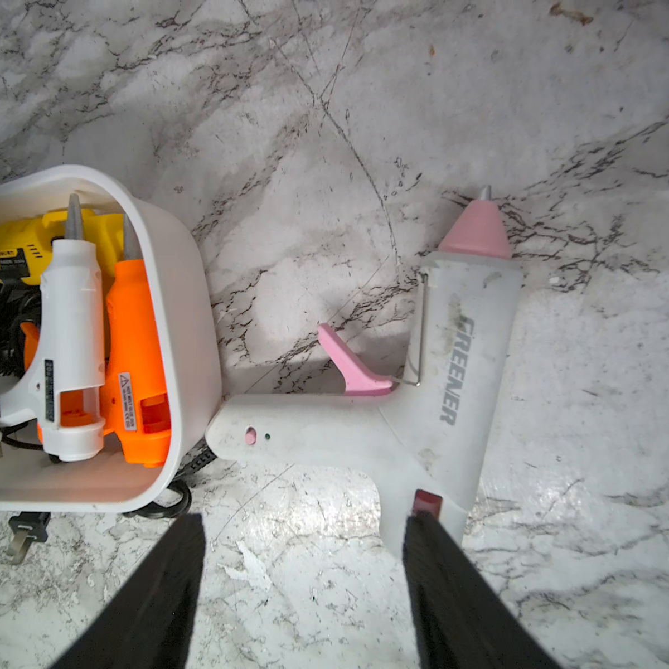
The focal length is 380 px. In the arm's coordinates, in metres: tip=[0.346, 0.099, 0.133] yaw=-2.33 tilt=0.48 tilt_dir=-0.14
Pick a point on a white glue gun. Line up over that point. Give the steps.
White glue gun: at (408, 433)
Going straight down, the gripper lands at: (361, 424)
Offset right in the picture ~ 0.022 m
Offset up in the picture ~ 0.000 m
Picture right, in the arm's axes = (cos(yaw), sin(yaw)) = (cos(-2.33), sin(-2.33)) = (-0.688, -0.725)
Picture up, in the arm's axes = (-sin(yaw), cos(yaw)) = (0.725, -0.688)
Move = offset right * picture right + offset up * picture up = 0.022 * (-0.688, -0.725) + 0.000 * (0.725, -0.688) = (-0.015, -0.016) m
Goal = tip + move = (0.346, 0.099) + (-0.015, -0.016) = (0.331, 0.083) m
Distance to move = sqrt((-0.015)**2 + (-0.016)**2) = 0.022 m
Lined up before the move (within 0.02 m)? 0.022 >= 0.02, so no
